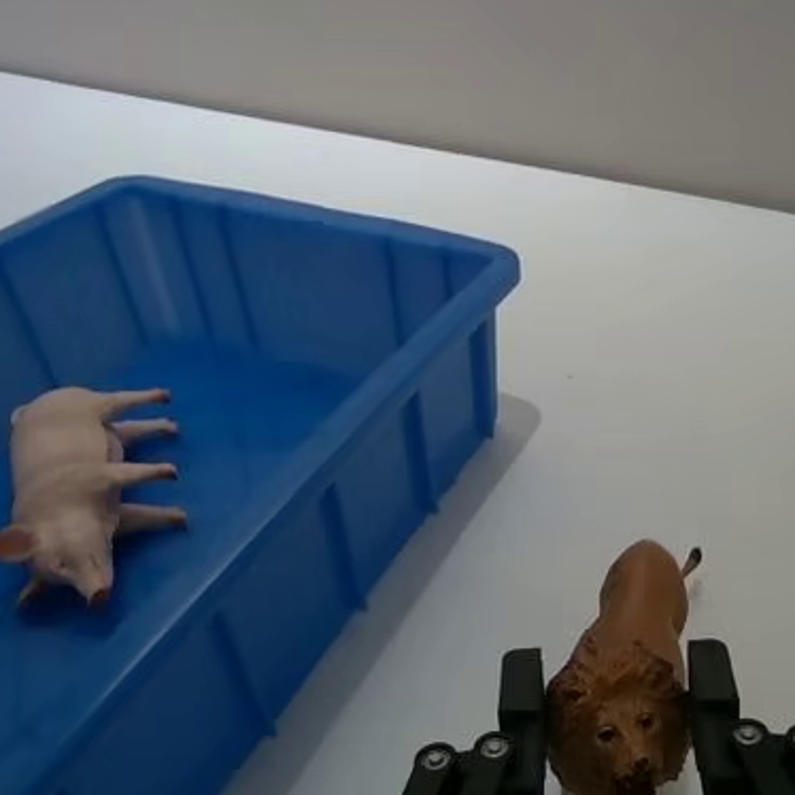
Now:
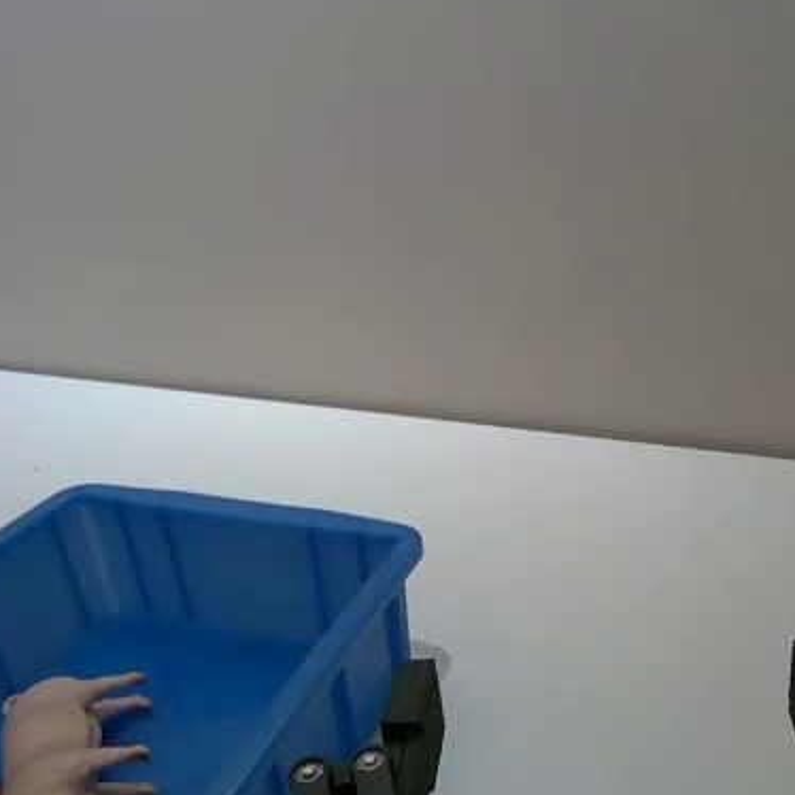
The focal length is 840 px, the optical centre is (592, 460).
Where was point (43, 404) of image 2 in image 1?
[107, 116]
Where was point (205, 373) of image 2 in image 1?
[281, 95]
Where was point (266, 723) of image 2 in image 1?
[320, 441]
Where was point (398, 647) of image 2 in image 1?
[484, 385]
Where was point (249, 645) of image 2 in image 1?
[314, 379]
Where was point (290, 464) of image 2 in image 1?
[370, 199]
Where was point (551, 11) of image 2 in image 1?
out of view
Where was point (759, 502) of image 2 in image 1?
out of view
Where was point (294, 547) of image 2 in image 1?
[367, 264]
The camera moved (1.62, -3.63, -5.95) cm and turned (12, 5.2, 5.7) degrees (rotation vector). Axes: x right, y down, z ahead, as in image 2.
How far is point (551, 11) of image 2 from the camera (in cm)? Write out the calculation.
In image 1: out of view, so can't triangulate
Estimated depth ≈ 48.6 cm
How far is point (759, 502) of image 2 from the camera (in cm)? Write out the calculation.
In image 1: out of view, so can't triangulate
Estimated depth ≈ 51.0 cm
